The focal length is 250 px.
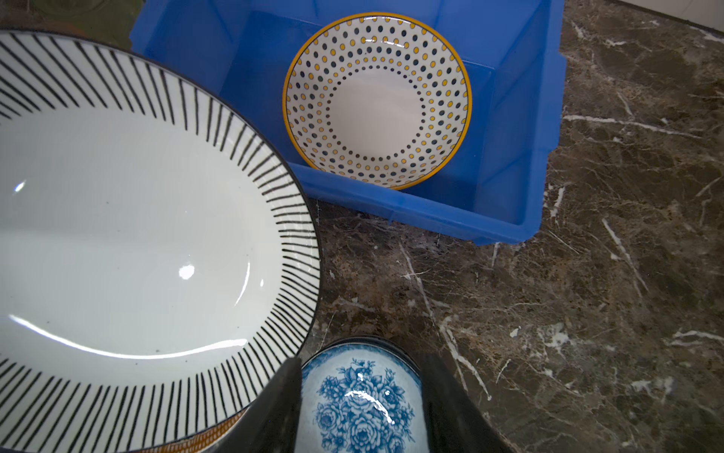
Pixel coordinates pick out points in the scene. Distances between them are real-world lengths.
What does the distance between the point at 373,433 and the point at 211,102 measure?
24.6cm

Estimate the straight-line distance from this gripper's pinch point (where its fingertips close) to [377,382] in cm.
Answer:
14.3

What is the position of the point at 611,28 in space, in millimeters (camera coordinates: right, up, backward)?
(342, 252, -348)

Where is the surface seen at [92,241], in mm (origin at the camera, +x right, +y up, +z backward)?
(-149, -9, -139)

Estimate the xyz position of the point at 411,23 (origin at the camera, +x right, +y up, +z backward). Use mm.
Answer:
(55, 211, -285)

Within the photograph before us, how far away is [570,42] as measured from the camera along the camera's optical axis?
34.3cm

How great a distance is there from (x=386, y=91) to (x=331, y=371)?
285 mm

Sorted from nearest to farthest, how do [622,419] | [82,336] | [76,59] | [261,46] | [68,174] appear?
[76,59] < [68,174] < [82,336] < [622,419] < [261,46]

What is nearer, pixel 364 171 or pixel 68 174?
pixel 68 174

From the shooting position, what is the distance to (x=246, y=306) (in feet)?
0.552

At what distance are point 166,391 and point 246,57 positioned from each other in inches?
13.45

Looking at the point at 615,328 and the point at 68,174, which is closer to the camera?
the point at 68,174

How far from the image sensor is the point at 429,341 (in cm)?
26.8

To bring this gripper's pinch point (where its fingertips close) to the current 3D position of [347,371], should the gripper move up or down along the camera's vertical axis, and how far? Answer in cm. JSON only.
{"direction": "down", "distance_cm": 6.7}

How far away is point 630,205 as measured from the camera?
0.983ft

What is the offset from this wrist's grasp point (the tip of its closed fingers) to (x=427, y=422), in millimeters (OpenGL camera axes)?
(24, -13, 7)

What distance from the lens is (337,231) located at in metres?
0.288

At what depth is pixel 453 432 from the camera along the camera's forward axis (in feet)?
0.210

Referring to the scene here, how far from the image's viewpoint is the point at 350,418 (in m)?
0.213

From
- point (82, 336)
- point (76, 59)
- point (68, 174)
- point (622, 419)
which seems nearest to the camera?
point (76, 59)

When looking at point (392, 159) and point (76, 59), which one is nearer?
point (76, 59)

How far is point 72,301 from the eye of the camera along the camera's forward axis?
0.471 feet

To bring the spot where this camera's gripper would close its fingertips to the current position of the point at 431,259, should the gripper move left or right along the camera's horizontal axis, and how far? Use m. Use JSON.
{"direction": "right", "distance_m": 0.078}

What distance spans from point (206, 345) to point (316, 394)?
0.313 ft

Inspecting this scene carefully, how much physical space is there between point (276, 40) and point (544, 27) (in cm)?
30.1

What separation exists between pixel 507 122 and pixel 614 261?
19.5 cm

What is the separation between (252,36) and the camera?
330 millimetres
